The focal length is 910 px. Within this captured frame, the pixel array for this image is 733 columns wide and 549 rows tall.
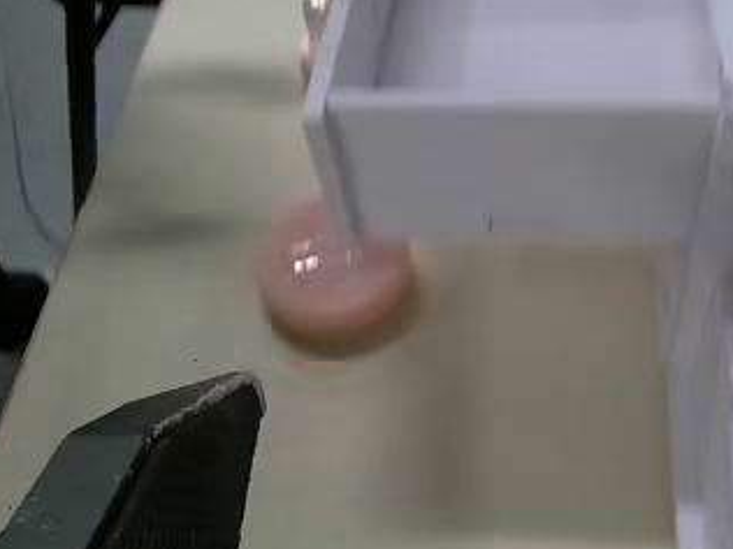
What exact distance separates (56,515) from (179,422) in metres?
0.016

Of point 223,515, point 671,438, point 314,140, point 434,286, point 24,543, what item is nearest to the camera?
point 24,543

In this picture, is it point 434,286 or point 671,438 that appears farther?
point 434,286

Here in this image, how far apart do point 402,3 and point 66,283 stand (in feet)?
0.540

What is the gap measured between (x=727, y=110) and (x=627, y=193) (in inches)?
1.53

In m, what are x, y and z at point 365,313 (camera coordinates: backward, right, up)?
(-0.320, 0.000, -0.014)

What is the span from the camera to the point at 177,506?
7.9 centimetres

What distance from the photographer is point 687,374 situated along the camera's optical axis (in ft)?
0.851

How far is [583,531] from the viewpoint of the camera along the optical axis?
0.265 metres

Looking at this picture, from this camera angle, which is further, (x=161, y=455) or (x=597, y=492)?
(x=597, y=492)

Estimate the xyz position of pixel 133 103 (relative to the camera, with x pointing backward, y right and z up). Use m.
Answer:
(-0.426, -0.102, 0.076)

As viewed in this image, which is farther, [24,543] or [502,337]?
[502,337]

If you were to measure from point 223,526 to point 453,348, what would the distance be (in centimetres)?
22.9

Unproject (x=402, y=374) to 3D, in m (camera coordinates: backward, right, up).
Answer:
(-0.311, 0.013, -0.034)

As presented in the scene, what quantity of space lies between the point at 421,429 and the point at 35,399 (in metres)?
0.135

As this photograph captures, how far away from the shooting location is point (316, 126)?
0.231 meters

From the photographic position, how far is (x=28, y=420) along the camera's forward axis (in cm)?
32.5

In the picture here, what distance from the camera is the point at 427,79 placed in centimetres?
28.8

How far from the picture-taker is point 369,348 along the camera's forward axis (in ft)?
1.050

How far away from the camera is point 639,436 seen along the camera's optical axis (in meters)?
0.281

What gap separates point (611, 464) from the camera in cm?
27.6

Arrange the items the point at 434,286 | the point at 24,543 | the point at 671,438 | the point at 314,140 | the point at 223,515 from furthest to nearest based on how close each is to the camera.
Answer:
the point at 434,286 → the point at 671,438 → the point at 314,140 → the point at 223,515 → the point at 24,543

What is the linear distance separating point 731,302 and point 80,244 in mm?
253
